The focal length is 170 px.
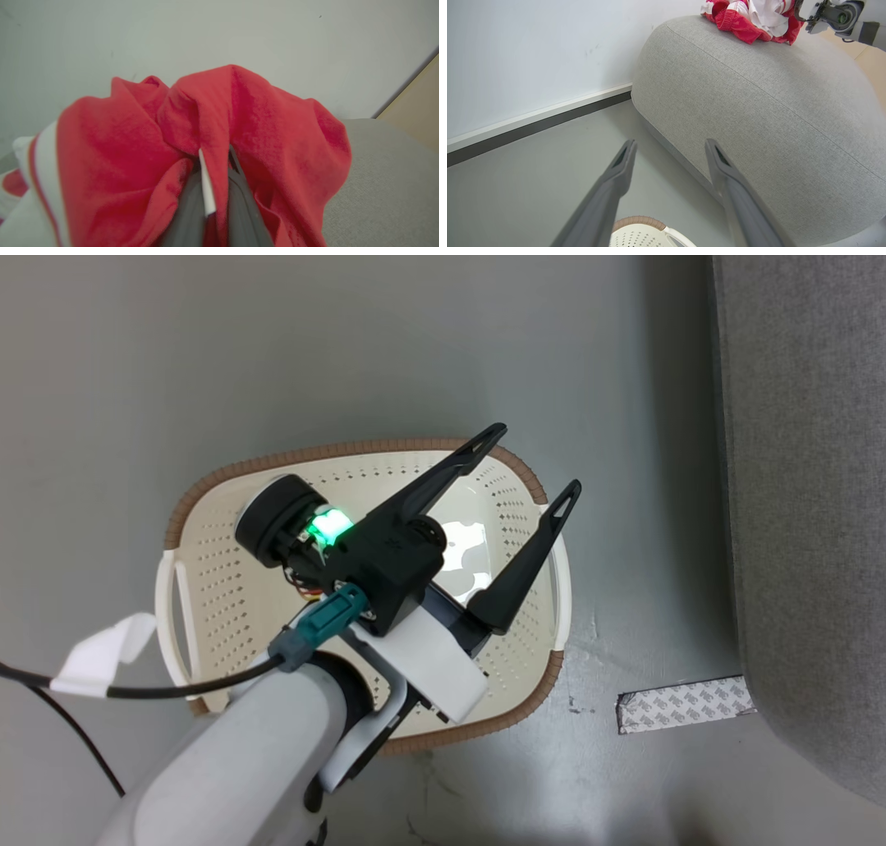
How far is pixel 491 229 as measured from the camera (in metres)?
0.298

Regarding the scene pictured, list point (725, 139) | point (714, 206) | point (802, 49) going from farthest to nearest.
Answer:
point (714, 206)
point (802, 49)
point (725, 139)

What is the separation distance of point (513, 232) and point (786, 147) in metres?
0.512

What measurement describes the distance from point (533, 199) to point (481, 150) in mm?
183

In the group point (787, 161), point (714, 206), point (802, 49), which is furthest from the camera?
point (714, 206)

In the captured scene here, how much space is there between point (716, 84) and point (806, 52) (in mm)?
252

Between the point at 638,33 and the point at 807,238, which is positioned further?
the point at 638,33

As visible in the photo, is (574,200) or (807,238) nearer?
(807,238)

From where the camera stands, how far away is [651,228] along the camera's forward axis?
0.259m

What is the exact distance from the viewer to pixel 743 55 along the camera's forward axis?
300mm

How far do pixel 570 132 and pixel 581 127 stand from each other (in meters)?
0.034

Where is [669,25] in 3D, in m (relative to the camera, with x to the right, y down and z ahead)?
(0.008, -0.222, 0.352)

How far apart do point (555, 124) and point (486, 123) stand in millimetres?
150

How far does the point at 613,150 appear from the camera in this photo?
0.490 metres

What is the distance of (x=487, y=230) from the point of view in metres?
0.296

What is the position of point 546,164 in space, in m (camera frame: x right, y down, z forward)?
(-0.297, 0.085, 0.409)

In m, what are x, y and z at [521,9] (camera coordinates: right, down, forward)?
(-0.253, -0.214, 0.279)

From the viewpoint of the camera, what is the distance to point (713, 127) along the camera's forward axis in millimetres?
317

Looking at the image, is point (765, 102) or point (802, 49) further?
point (802, 49)

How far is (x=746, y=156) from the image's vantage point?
29.4 cm

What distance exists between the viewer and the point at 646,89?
409 millimetres

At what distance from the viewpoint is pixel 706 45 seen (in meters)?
0.313

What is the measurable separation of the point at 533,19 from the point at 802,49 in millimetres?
563
